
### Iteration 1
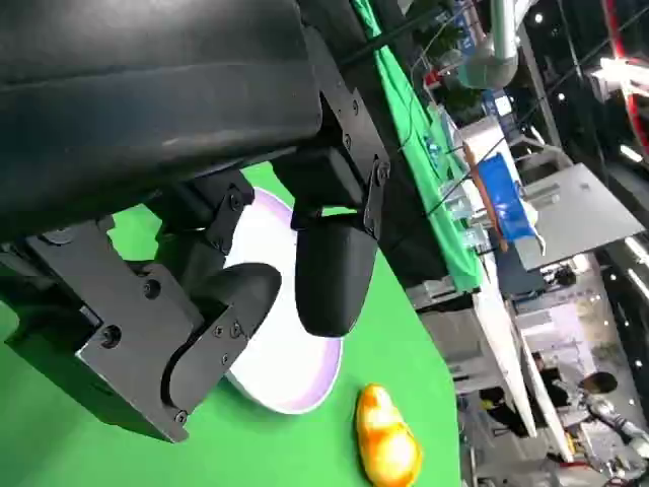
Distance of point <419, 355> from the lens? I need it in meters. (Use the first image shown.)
0.68
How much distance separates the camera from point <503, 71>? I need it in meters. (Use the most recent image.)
1.40

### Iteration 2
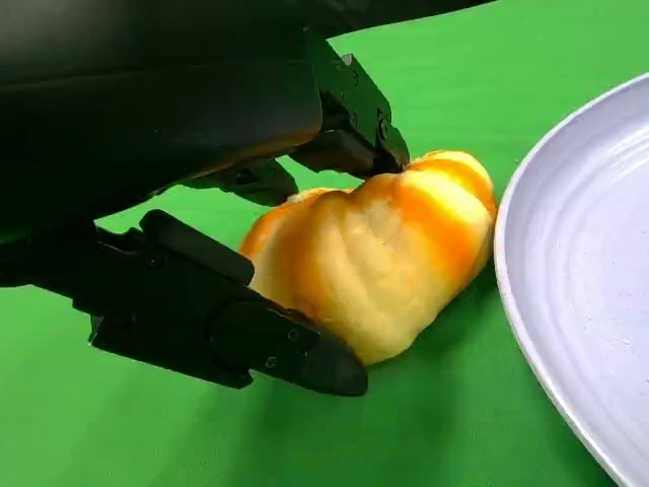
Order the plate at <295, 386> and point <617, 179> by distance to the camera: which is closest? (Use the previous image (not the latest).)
plate at <295, 386>
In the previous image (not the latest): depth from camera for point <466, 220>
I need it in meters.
1.07
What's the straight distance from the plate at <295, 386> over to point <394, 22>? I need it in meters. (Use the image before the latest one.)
1.08
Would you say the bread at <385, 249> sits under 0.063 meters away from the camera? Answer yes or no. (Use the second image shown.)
no
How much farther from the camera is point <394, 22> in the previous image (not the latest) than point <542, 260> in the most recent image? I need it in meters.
0.97
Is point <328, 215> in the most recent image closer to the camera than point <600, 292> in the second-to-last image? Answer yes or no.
yes
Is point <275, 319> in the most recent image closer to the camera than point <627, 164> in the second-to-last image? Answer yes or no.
yes
